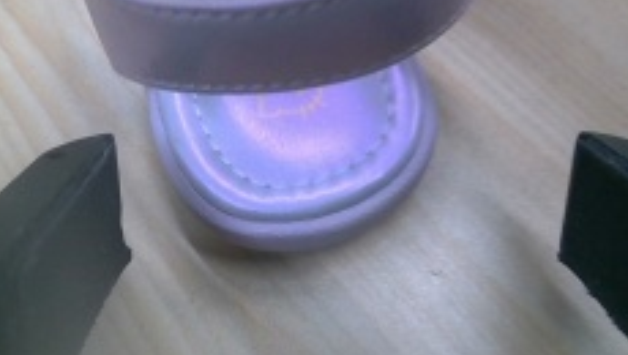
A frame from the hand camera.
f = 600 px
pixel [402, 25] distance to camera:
76 mm
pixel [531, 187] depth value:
121 mm
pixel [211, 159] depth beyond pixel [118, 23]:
28 mm
